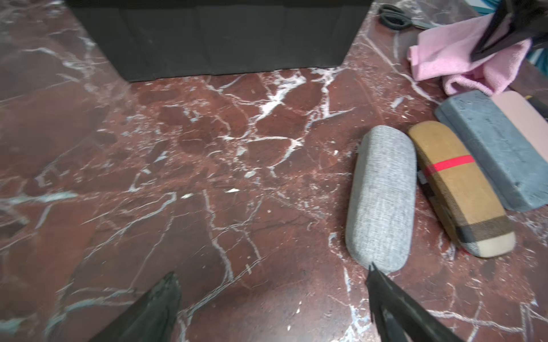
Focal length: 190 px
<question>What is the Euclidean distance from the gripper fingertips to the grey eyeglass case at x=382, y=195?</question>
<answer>15.6 centimeters</answer>
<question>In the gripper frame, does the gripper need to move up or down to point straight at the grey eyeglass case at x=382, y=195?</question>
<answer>down</answer>
